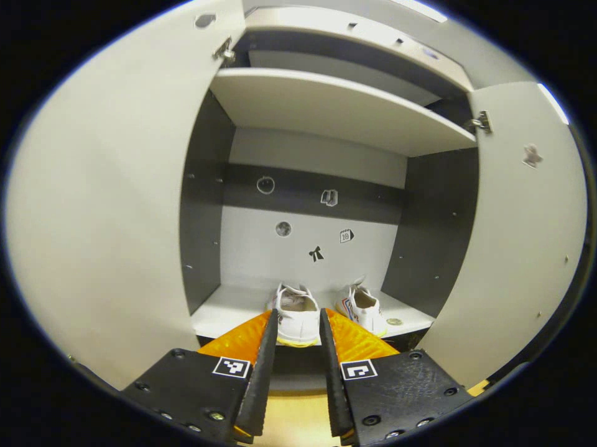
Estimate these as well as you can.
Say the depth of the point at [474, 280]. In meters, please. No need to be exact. Estimated at 0.21 m.
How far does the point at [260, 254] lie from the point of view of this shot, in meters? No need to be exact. I'd estimate 0.51 m.
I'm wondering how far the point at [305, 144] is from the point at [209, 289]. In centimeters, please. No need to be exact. My estimate is 46 cm.
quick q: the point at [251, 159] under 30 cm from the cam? no
